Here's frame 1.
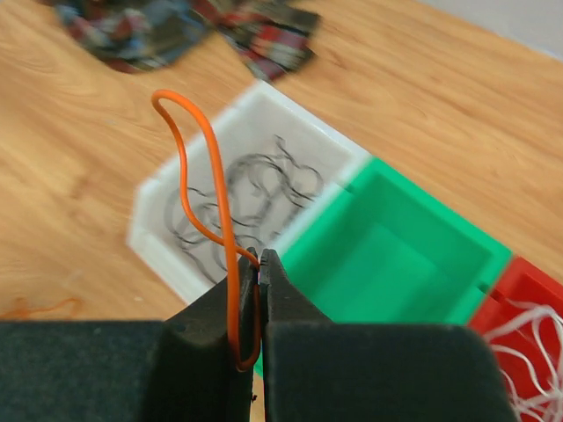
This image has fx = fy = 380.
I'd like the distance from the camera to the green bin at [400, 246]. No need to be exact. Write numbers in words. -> thirteen inches
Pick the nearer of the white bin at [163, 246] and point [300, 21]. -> the white bin at [163, 246]
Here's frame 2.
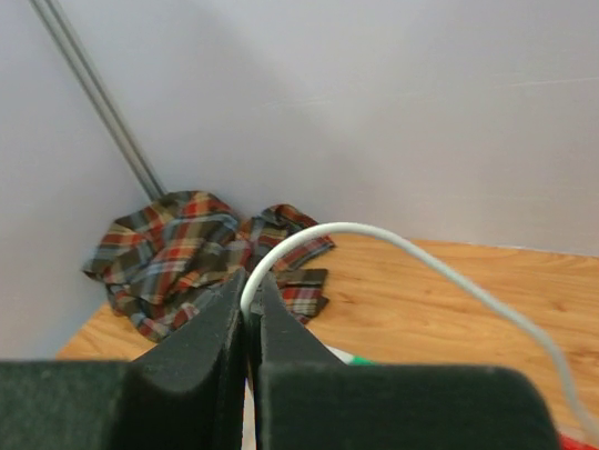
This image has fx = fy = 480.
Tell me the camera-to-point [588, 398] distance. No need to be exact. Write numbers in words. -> nineteen inches
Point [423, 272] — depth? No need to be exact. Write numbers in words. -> twenty-six inches
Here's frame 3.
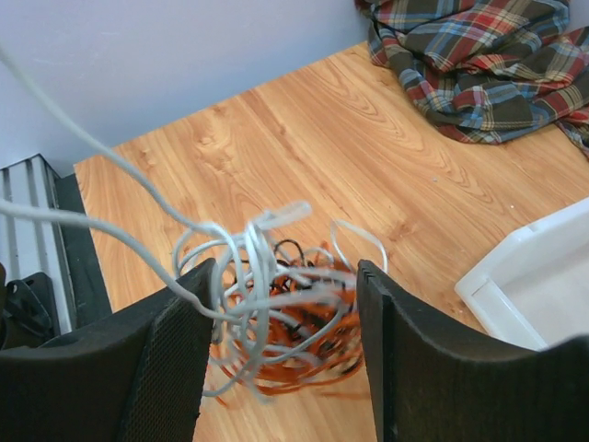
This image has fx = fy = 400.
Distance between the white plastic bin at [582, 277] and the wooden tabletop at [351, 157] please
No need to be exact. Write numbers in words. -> ten inches
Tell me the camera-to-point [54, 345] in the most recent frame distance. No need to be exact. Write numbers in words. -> three inches
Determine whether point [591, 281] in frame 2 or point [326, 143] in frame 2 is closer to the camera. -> point [591, 281] in frame 2
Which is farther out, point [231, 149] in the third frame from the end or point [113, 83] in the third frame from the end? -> point [113, 83] in the third frame from the end
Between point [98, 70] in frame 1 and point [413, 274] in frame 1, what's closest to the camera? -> point [413, 274] in frame 1
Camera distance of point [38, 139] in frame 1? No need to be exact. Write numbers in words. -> sixteen inches
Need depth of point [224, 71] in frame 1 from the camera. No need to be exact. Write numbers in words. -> seventeen inches
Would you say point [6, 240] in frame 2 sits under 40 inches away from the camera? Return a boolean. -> true
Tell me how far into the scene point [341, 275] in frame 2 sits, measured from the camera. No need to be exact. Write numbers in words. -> twenty-eight inches
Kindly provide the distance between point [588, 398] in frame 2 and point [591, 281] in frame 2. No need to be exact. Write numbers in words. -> six inches
